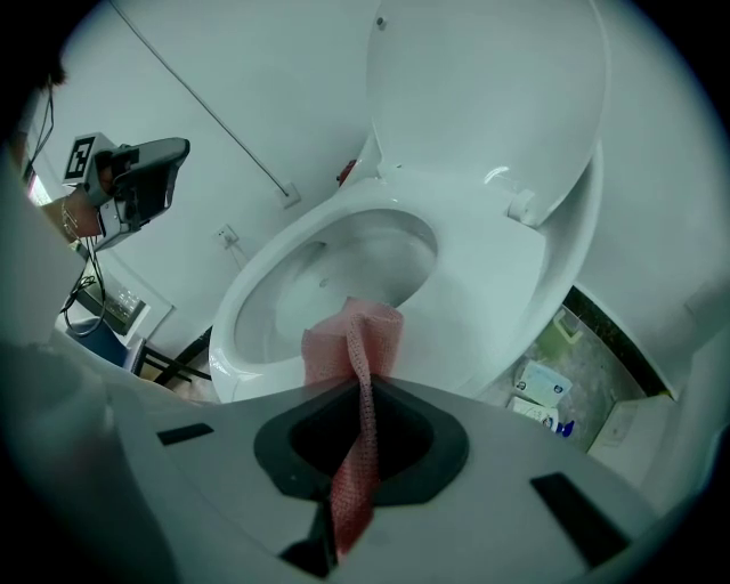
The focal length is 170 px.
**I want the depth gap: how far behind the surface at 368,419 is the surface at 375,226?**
24.5 cm

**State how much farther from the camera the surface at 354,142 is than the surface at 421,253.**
35.2 cm

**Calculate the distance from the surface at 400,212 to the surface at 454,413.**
25.7 cm

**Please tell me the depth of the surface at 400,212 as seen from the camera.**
24.8 cm

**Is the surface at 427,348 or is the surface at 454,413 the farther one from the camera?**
the surface at 427,348

